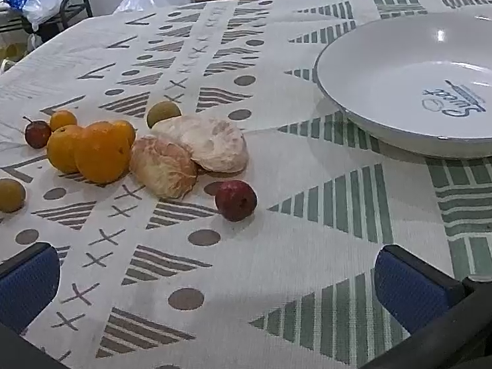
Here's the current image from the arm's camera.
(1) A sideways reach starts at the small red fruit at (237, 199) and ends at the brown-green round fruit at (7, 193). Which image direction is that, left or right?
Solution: left
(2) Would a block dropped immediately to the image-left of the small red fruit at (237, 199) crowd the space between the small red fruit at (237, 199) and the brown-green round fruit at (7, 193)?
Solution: yes
